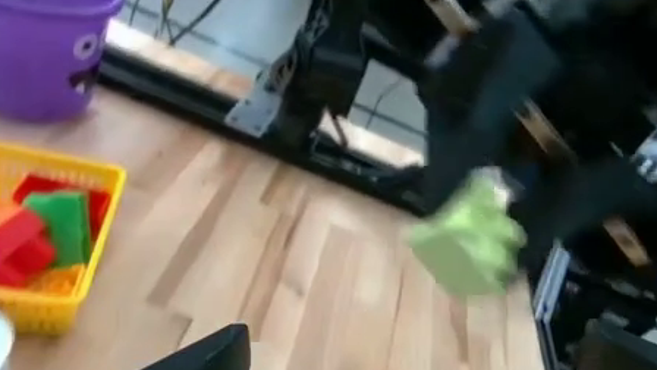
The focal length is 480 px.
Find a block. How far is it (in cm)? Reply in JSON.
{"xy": [60, 207], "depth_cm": 35.2}
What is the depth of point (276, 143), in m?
0.604
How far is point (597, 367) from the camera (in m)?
0.096
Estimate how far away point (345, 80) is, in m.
0.552
